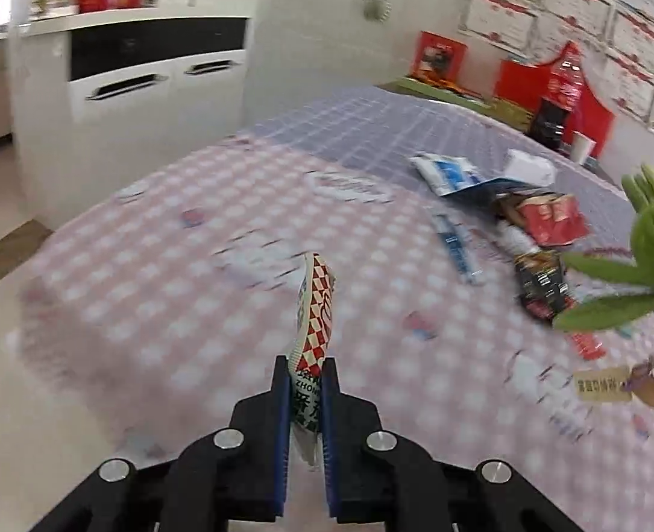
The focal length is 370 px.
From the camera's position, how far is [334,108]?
2.026 ft

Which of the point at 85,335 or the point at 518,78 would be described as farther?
the point at 518,78

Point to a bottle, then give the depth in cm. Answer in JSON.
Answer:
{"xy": [560, 98], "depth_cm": 82.5}

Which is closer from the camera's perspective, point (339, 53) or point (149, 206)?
point (149, 206)

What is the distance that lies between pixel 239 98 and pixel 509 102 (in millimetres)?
1113

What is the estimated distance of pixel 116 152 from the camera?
0.998 metres

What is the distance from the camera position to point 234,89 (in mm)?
1434

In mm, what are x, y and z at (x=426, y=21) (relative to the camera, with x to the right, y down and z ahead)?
(375, -892, 1113)

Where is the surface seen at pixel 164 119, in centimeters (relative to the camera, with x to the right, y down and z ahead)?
(-55.5, -51.5, 113.4)

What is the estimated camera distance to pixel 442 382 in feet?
0.667

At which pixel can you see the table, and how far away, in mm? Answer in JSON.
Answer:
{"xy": [159, 291], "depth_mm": 211}

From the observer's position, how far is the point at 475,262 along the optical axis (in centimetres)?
31.4

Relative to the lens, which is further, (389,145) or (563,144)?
(563,144)

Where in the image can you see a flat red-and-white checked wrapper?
[317,315]

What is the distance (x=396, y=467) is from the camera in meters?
0.068

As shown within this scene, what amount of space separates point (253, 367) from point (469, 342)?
0.143 metres

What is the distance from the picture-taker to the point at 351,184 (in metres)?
0.379

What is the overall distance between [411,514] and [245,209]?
0.906ft

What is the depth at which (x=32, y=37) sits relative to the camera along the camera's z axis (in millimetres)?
671

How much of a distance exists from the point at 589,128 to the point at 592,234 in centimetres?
73.5

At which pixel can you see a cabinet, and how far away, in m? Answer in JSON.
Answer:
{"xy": [147, 79], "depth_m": 0.978}
